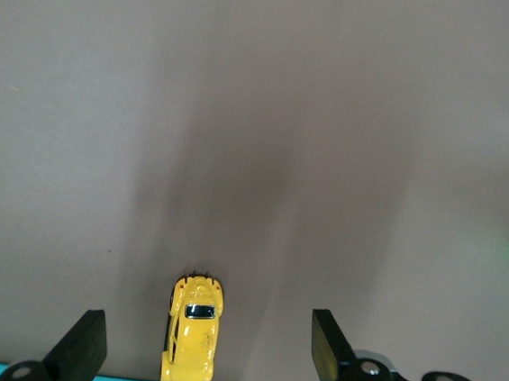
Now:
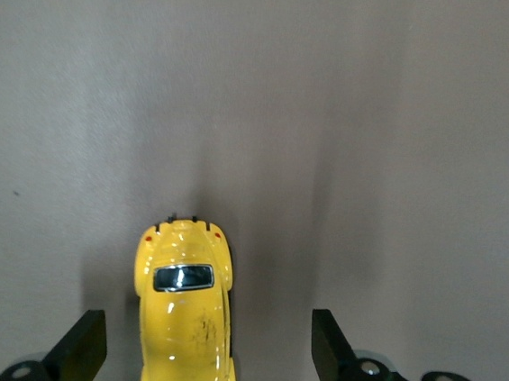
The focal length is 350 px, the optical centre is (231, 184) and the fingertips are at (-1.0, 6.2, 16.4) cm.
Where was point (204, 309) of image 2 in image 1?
[209, 329]
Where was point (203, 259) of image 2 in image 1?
[210, 303]
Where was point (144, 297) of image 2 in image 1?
[177, 319]
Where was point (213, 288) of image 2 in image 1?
[214, 319]
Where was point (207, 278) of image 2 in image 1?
[212, 313]
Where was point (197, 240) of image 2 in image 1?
[207, 291]
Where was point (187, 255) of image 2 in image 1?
[202, 299]
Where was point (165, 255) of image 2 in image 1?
[190, 298]
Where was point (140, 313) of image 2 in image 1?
[171, 326]
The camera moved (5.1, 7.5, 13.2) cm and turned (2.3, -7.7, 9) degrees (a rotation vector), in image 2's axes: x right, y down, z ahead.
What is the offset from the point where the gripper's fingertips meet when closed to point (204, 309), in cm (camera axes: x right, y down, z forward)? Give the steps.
Match in image 1: (209, 329)
Lens distortion: small
Without the rotation = (209, 329) rotated by (-2.3, 7.7, -9) degrees = (281, 344)
Shift in x = 281 - 204 = 77 px
Pixels from centre = 281 - 231 = 50 px
Depth = (focal length × move right - pixels from centre × move ahead) / shift = (350 × 5.1 - 50 × 13.2) / 77 = (1785 - 660) / 77 = 1125 / 77 = 14.6 cm
Right of the camera = (x - centre x) × depth / focal length = (204 - 231) × 14.6 / 350 = -1.1 cm
Down from the camera = (y - centre y) × depth / focal length = (309 - 184) × 14.6 / 350 = 5.2 cm
Offset = (right, down, depth) - fingertips = (-1.1, 5.2, 14.6) - (-1.0, 6.2, 16.4) = (-0.1, -1.0, -1.8) cm
Between the fingers? maybe
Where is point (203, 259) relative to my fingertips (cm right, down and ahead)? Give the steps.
Match in image 1: (210, 303)
Lens distortion: small
Without the rotation = (210, 303) rotated by (-2.3, 7.7, -9) degrees = (277, 318)
Shift in x = 277 - 203 = 74 px
Pixels from centre = 277 - 231 = 46 px
Depth = (focal length × move right - pixels from centre × move ahead) / shift = (350 × 5.1 - 46 × 13.2) / 74 = (1785 - 607.2) / 74 = 1177.8 / 74 = 15.9 cm
Right of the camera = (x - centre x) × depth / focal length = (203 - 231) × 15.9 / 350 = -1.3 cm
Down from the camera = (y - centre y) × depth / focal length = (259 - 184) × 15.9 / 350 = 3.4 cm
Offset = (right, down, depth) - fingertips = (-1.3, 3.4, 15.9) - (-1.0, 6.2, 16.4) = (-0.3, -2.8, -0.5) cm
Between the fingers? no
